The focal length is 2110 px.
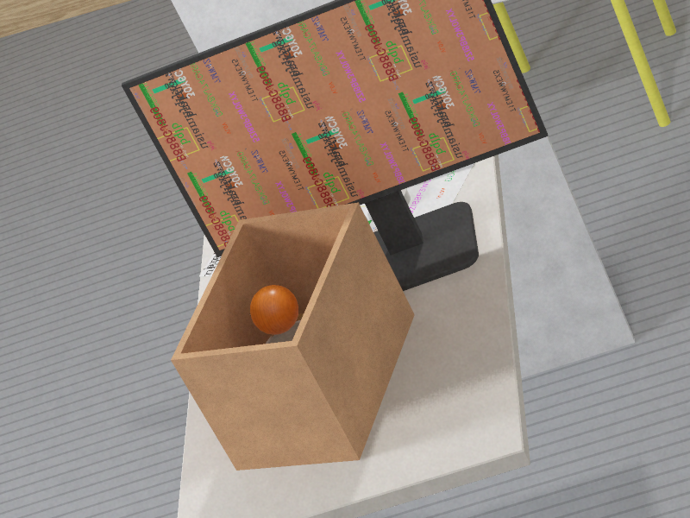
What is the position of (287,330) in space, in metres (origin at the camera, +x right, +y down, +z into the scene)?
(-0.082, 0.102, 3.034)

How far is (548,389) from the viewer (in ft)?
14.200

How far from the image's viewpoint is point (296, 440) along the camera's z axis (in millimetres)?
2948

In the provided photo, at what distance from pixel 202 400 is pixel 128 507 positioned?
5.550 ft

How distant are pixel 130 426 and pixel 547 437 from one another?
1.073m

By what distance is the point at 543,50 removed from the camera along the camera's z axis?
5357 mm

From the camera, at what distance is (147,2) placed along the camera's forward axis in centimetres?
649.8

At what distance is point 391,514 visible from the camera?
4.223 metres

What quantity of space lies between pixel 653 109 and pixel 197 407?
6.577 ft

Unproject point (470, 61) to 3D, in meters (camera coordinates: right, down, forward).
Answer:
(0.182, -0.286, 3.069)

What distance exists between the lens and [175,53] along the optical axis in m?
6.155

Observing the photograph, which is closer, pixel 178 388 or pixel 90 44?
pixel 178 388

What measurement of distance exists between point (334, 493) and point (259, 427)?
0.144 m

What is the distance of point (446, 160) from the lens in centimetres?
316.5

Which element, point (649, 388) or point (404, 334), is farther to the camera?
point (649, 388)

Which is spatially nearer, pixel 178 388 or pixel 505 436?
pixel 505 436

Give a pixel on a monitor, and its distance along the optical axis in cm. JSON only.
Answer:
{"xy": [344, 121], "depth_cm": 311.9}

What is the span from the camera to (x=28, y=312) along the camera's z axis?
537.1 centimetres
